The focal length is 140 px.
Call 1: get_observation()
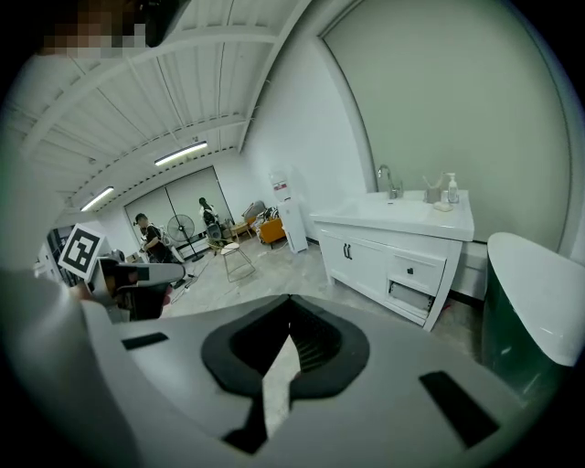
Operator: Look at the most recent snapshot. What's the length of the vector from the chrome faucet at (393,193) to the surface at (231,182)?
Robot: 441 cm
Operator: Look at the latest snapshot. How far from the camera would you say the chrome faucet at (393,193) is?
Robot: 86 cm
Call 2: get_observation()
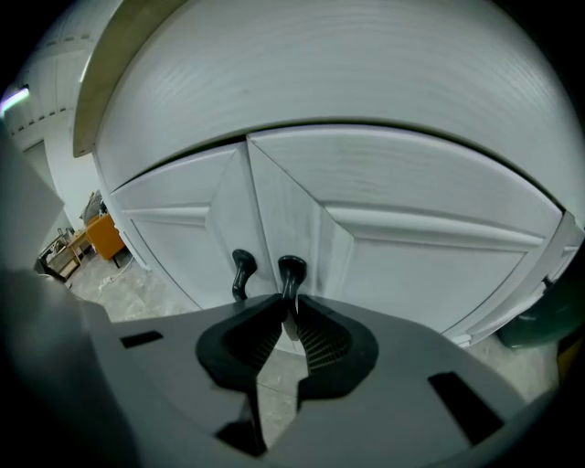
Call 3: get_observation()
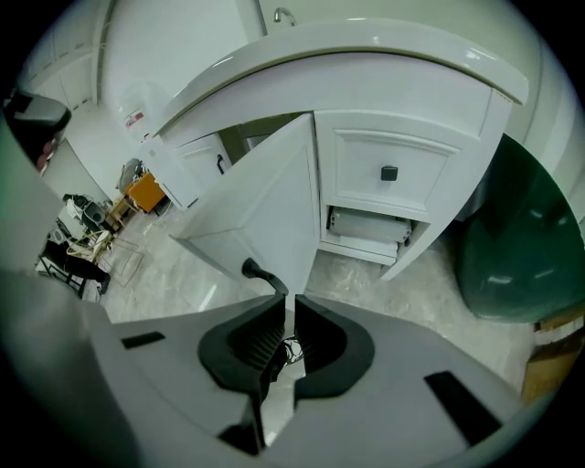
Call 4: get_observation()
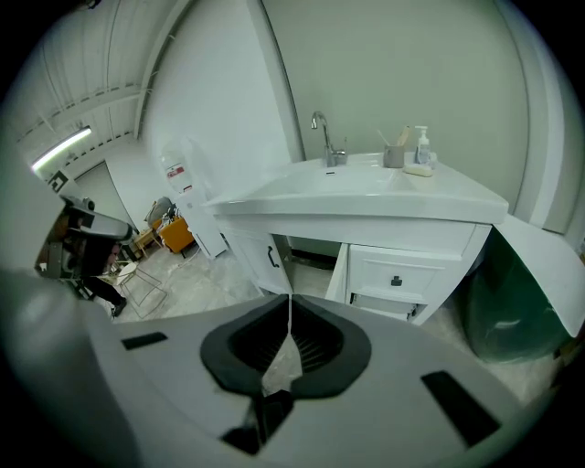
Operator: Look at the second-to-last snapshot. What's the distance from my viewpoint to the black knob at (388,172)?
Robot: 21 cm
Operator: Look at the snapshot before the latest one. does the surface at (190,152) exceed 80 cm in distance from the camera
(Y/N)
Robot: N
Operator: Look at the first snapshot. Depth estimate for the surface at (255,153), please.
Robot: 306 cm
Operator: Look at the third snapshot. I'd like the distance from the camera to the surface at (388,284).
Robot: 57 cm
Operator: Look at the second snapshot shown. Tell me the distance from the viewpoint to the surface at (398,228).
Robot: 6 cm
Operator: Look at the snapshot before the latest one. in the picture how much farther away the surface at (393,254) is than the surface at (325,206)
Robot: 7 cm
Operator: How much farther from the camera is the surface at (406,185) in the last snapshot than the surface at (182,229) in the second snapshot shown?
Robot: 24 cm
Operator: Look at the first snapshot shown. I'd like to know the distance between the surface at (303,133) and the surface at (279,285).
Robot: 187 cm
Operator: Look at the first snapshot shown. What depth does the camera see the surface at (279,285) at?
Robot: 162 cm
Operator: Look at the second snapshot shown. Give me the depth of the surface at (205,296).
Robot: 20 cm
